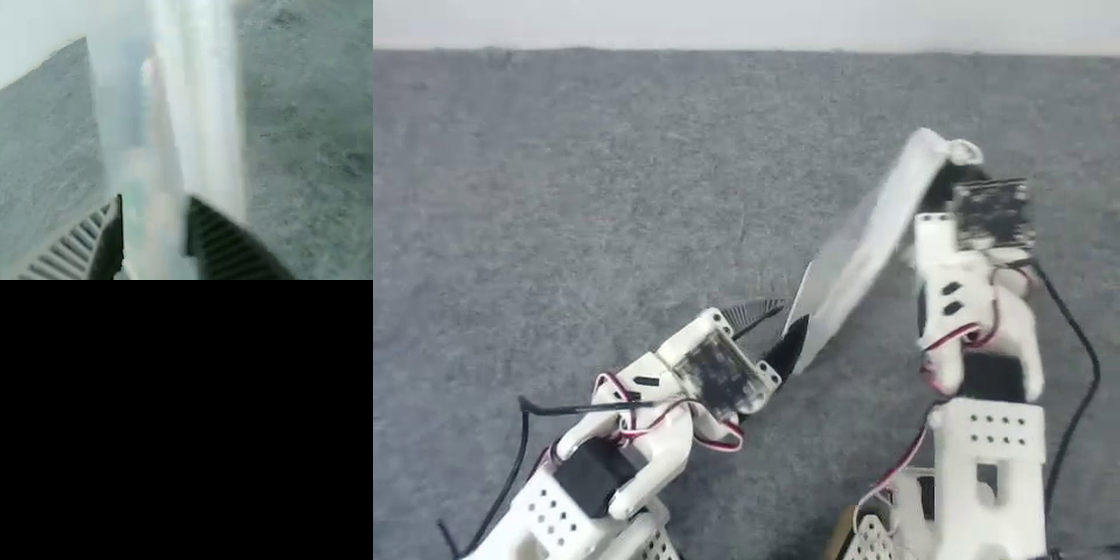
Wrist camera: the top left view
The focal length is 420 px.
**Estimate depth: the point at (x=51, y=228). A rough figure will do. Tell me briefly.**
Measured from the camera, the point at (x=51, y=228) is 12 in away.

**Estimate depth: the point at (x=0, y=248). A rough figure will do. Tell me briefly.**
Measured from the camera, the point at (x=0, y=248) is 12 in away.

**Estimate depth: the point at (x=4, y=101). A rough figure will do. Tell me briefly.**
Measured from the camera, the point at (x=4, y=101) is 17 in away.

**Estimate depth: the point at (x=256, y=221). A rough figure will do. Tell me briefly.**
Measured from the camera, the point at (x=256, y=221) is 10 in away.

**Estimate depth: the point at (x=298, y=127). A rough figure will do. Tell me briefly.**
Measured from the camera, the point at (x=298, y=127) is 12 in away.

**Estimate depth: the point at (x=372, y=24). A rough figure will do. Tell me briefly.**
Measured from the camera, the point at (x=372, y=24) is 15 in away.

